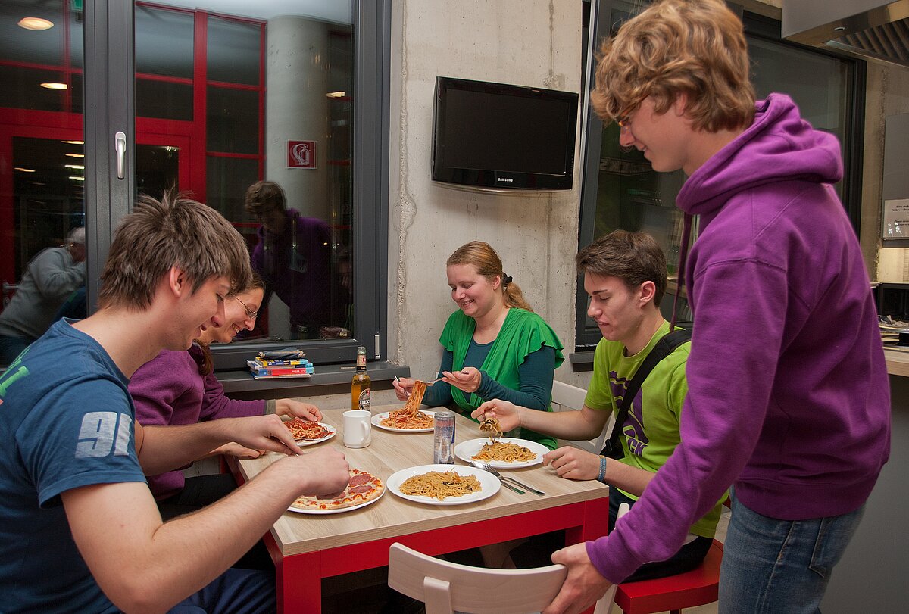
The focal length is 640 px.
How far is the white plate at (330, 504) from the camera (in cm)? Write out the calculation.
Edge pixels: (288, 510), (382, 495)
Actual size ~ 22.2 cm
Size in the image = sqrt((382 - 288)**2 + (510 - 495)**2) = 95 px
Distance from the camera = focal length * actual size / size in the image = 640 * 22.2 / 95 = 149.6 cm
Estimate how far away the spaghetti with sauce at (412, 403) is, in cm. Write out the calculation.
Edge pixels: (380, 423), (433, 423)
Actual size ~ 19.9 cm
Size in the image = 433 - 380 = 53 px
Distance from the camera = focal length * actual size / size in the image = 640 * 19.9 / 53 = 240.3 cm
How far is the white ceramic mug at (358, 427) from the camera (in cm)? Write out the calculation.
Edge pixels: (357, 410), (357, 449)
Actual size ~ 12.4 cm
Size in the image = 449 - 410 = 39 px
Distance from the camera = focal length * actual size / size in the image = 640 * 12.4 / 39 = 203.5 cm
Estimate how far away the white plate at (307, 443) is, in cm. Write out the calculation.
Edge pixels: (303, 448), (332, 425)
Actual size ~ 12.1 cm
Size in the image = sqrt((332 - 303)**2 + (448 - 425)**2) = 37 px
Distance from the camera = focal length * actual size / size in the image = 640 * 12.1 / 37 = 209.3 cm
